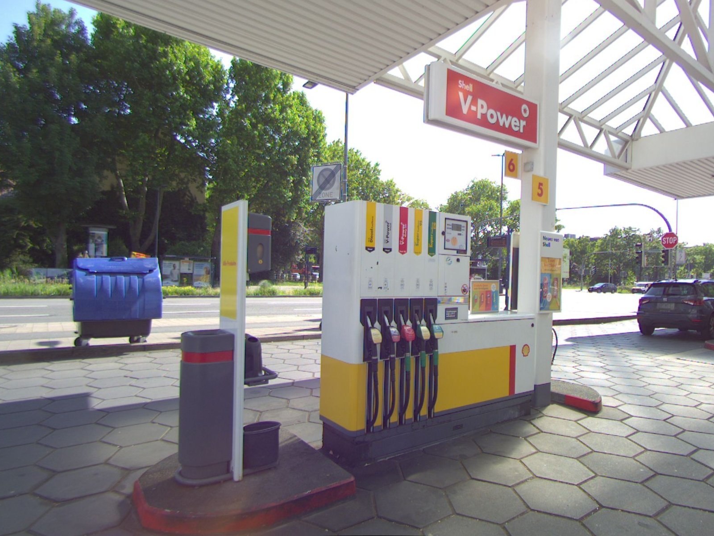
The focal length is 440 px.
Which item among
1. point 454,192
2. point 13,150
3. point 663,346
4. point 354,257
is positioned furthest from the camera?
point 454,192

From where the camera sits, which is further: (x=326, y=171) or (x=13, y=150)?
(x=13, y=150)

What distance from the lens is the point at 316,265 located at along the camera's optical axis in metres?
3.45

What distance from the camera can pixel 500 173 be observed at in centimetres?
507

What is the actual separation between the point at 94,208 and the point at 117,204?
74.6 inches

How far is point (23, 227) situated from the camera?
3622cm

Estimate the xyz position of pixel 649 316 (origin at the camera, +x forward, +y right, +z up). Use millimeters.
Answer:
(11462, 7882, -1265)

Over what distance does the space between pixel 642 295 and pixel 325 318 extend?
38.0ft

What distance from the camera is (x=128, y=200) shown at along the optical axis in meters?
43.0

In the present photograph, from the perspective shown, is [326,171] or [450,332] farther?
[326,171]

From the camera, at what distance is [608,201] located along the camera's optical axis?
85.7 ft

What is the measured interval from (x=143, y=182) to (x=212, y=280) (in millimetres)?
40791

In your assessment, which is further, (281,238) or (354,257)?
(281,238)

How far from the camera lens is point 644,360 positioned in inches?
289

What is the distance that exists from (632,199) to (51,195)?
127ft

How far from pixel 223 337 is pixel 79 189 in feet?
101

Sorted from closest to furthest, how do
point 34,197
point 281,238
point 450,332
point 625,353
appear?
point 450,332 → point 625,353 → point 34,197 → point 281,238

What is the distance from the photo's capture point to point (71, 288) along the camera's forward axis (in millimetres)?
7060

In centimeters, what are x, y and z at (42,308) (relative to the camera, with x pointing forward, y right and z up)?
(1542, -1064, -133)

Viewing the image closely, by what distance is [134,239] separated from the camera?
40638mm

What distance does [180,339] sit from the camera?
26.0 feet

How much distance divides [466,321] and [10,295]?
21.8m

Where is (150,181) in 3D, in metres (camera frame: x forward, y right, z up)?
(35.68, -16.28, 6.58)
